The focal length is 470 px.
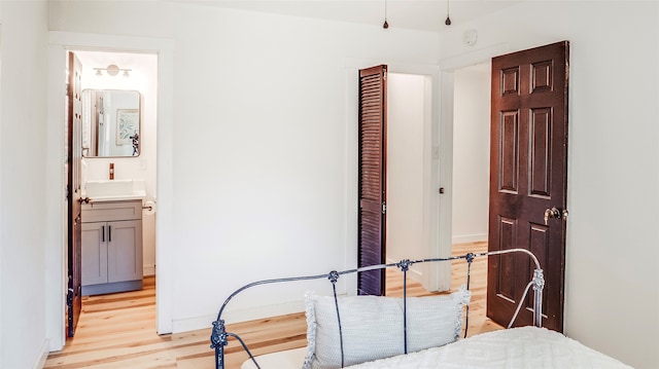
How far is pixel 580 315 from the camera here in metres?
3.03

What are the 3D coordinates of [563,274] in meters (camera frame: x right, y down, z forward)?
(1.51, 0.58, 3.04)

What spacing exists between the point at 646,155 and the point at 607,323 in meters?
1.03

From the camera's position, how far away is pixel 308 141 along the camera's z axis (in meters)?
3.94

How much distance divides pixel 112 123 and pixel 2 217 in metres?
2.89

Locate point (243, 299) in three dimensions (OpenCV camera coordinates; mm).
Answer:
(-692, 929, 3799)

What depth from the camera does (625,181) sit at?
273 cm

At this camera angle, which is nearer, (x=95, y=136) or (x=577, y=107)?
(x=577, y=107)

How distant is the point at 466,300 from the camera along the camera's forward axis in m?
1.81

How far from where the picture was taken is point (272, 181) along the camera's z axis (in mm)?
3832

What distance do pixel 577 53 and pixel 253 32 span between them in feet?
7.57

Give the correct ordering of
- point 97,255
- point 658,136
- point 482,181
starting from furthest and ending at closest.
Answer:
1. point 482,181
2. point 97,255
3. point 658,136

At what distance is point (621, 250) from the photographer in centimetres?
276

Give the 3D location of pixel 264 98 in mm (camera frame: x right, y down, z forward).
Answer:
(-521, -689, 3758)

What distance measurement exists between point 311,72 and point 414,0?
101 centimetres

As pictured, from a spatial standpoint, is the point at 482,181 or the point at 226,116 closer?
the point at 226,116

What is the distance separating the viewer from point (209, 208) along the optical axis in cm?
363

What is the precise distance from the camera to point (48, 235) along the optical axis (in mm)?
3209

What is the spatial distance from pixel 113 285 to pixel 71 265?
1139mm

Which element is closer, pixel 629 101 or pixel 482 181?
pixel 629 101

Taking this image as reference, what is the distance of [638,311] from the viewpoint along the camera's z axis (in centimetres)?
266

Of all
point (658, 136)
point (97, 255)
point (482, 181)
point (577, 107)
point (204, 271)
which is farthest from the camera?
point (482, 181)

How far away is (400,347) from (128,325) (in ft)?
9.08
